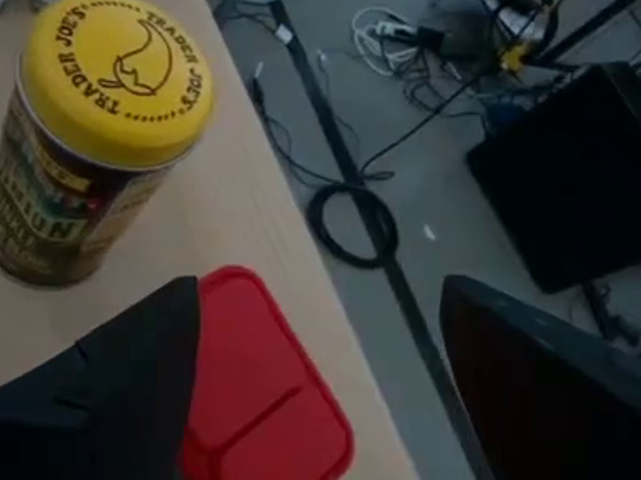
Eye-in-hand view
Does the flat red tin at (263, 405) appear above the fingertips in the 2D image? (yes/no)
No

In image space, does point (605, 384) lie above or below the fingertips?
Below

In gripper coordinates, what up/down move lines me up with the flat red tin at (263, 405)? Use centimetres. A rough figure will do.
Down by 4cm

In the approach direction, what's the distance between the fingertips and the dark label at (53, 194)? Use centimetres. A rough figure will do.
4cm

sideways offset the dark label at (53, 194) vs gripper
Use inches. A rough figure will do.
Left by 3in

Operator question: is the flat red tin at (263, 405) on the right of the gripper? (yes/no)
No

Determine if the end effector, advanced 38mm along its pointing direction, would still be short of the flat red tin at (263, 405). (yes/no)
No

